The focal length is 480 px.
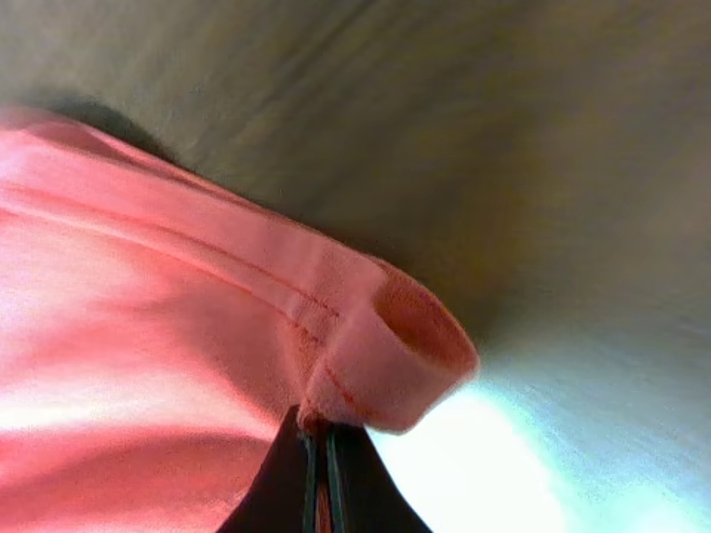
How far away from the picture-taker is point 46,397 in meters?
0.154

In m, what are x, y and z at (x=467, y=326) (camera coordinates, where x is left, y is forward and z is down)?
(-0.027, 0.119, 0.015)

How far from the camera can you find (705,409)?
110 mm

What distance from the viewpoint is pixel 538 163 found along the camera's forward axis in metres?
0.109

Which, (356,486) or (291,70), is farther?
(291,70)

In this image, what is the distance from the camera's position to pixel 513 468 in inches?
4.82

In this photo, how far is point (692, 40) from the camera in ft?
0.322

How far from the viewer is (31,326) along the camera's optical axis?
0.151m

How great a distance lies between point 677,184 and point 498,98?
4.0cm

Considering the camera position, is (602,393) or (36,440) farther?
(36,440)

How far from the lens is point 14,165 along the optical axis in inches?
5.37

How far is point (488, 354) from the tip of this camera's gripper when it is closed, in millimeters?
48

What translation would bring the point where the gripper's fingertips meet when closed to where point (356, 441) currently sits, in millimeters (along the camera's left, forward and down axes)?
(-8, -20, -7)

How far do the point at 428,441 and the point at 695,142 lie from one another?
89 mm

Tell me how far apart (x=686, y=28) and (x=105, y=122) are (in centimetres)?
14.0

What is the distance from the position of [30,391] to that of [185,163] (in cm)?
10.0

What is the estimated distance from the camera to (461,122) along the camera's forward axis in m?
0.111

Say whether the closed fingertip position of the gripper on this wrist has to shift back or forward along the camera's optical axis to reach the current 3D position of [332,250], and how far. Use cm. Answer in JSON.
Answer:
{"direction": "forward", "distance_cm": 2.6}

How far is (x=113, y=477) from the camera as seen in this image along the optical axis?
0.153 metres

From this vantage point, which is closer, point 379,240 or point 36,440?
point 379,240

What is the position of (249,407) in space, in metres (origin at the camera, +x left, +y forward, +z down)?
(0.030, 0.135, 0.040)

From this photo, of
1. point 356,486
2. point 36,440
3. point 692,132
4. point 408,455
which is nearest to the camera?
point 356,486

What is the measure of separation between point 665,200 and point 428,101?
0.177 ft

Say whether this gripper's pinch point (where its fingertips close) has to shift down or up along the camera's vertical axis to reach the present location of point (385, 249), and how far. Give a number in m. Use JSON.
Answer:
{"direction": "up", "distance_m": 0.039}

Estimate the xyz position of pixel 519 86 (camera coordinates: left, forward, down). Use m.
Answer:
(-0.035, 0.106, -0.039)

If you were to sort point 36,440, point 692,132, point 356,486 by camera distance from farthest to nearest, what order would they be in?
1. point 36,440
2. point 692,132
3. point 356,486

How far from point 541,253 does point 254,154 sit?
0.244ft
